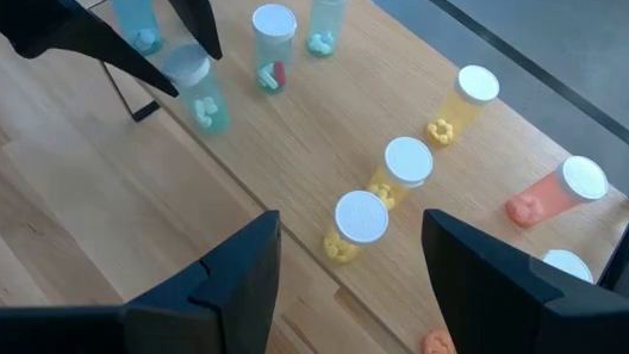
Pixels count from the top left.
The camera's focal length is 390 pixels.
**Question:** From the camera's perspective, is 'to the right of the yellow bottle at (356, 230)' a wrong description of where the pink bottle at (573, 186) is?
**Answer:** no

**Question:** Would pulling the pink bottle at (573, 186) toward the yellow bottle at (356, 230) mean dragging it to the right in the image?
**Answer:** no

